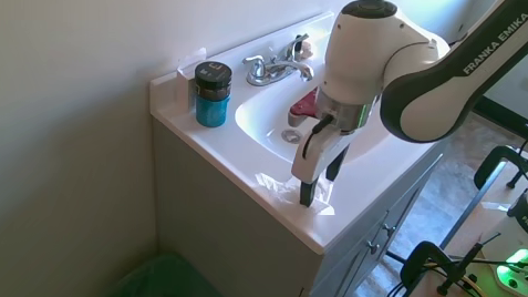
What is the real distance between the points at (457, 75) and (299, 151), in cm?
23.8
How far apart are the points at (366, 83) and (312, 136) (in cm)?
10.4
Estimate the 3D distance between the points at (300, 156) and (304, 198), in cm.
13.4
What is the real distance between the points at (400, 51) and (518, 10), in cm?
15.9
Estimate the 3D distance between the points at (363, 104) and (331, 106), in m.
0.046
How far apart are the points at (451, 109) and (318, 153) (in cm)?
19.1
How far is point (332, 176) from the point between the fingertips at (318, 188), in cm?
4.0
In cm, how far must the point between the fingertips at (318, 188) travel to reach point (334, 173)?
4.4
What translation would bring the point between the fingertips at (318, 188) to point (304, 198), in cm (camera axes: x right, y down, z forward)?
-2.8, 1.3, -4.2
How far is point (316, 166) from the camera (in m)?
0.647
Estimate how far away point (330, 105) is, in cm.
63.6
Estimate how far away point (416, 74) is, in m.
0.523
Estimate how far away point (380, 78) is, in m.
0.612
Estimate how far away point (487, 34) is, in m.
0.470
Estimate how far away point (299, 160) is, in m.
0.648
